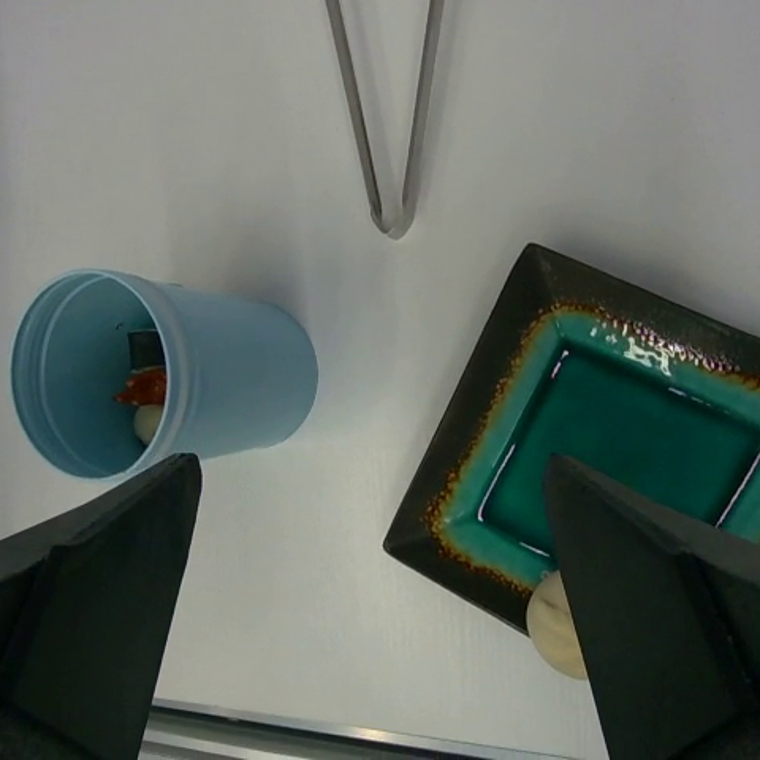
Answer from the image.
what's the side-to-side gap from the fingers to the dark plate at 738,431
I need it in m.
Should be 0.198 m right.
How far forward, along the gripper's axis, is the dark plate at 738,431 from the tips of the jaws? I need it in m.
Roughly 0.114 m.
